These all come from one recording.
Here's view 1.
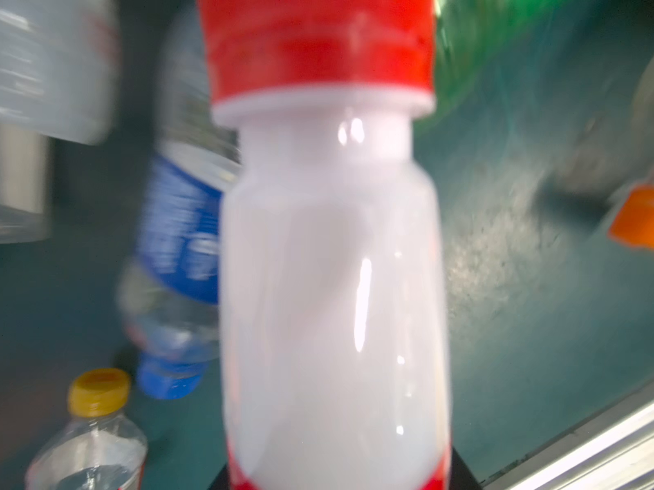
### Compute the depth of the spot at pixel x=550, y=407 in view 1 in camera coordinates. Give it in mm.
149 millimetres.

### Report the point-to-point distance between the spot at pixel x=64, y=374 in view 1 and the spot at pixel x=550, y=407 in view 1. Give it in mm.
330 millimetres.

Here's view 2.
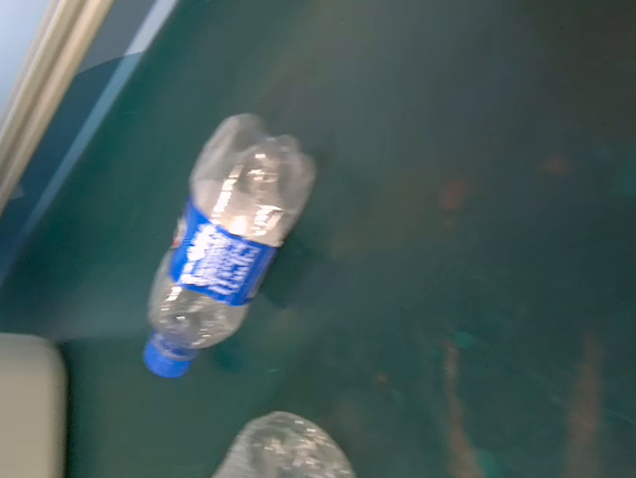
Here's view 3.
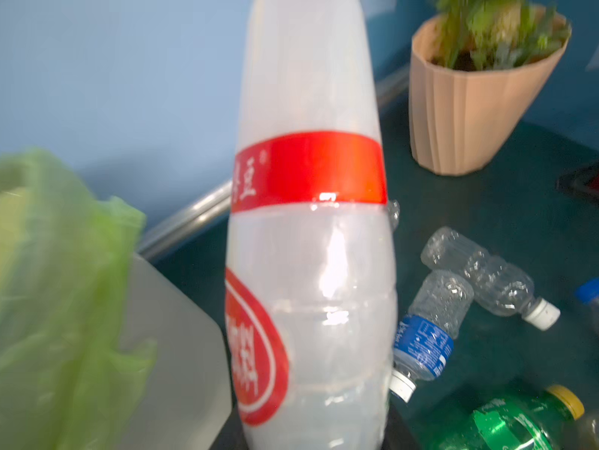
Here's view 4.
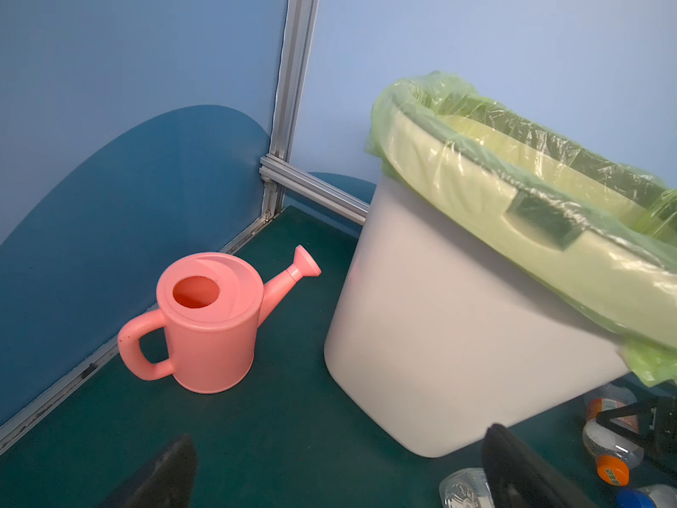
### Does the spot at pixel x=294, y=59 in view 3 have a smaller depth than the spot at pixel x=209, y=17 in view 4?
Yes.

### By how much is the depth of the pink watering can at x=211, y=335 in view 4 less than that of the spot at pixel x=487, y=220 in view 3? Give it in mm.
169 millimetres.

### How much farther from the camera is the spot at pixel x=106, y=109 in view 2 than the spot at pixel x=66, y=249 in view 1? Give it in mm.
310 millimetres.

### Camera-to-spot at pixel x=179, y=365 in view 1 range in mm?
123 millimetres.

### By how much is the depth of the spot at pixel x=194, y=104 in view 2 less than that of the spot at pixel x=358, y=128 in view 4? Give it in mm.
127 millimetres.

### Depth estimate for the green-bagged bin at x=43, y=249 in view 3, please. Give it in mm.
143 millimetres.

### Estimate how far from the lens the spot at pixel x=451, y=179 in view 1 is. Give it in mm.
134 millimetres.

